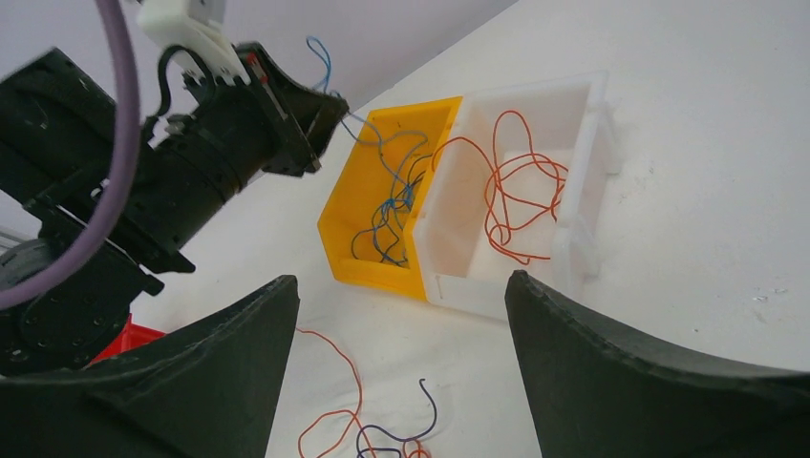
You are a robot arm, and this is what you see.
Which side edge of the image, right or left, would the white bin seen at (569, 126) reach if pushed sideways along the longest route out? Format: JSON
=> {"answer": "left"}
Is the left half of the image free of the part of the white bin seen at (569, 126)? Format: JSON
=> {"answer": "yes"}
